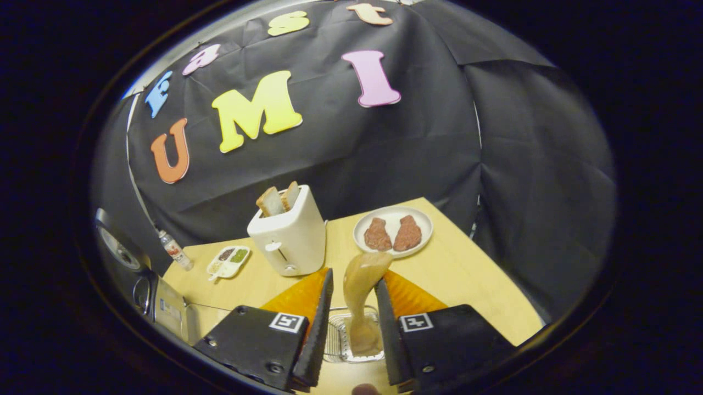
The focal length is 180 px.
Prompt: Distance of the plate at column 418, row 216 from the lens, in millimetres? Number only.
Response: 461

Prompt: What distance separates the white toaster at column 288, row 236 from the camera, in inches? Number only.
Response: 12.4

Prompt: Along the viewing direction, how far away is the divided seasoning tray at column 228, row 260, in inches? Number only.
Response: 17.2

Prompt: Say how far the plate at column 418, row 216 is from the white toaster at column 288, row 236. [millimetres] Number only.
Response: 336

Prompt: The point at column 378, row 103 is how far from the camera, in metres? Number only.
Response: 0.572

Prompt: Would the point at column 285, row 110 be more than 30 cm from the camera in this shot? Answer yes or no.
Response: yes

